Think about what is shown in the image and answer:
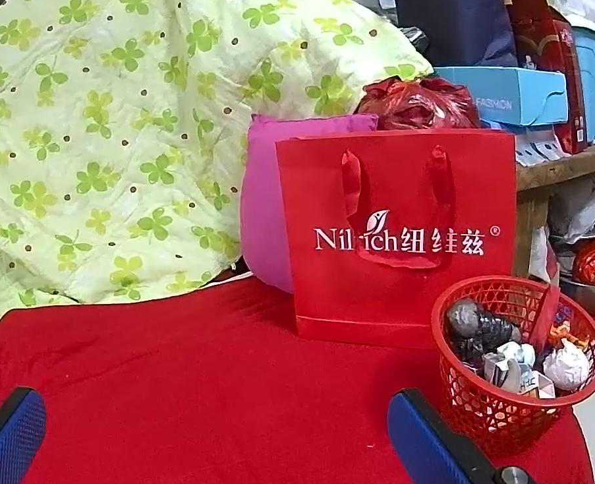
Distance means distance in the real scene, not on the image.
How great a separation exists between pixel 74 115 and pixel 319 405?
3.385ft

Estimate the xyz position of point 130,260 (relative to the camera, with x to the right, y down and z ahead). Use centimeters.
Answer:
(-45.1, 4.6, 103.2)

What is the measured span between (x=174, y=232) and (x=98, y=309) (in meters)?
0.34

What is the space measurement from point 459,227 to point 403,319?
0.17m

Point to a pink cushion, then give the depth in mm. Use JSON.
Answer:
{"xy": [268, 218], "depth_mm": 830}

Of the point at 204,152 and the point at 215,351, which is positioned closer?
the point at 215,351

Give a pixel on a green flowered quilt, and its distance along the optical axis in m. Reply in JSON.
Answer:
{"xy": [110, 99], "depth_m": 1.059}

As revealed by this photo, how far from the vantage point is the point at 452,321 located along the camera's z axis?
0.48m

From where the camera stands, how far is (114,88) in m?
1.06

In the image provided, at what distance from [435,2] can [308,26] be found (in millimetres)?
298

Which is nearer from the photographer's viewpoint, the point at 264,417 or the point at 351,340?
the point at 264,417

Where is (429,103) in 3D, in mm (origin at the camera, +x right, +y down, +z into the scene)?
(231, -232, 634)

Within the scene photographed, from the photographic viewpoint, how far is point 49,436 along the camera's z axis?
1.661 ft

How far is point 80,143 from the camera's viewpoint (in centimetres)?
104.2

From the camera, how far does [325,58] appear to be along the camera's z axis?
2.660 feet

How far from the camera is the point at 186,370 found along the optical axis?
0.65 meters

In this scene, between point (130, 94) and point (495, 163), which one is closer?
point (495, 163)

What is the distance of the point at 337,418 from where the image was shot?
0.51 m

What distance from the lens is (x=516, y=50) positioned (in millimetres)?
801
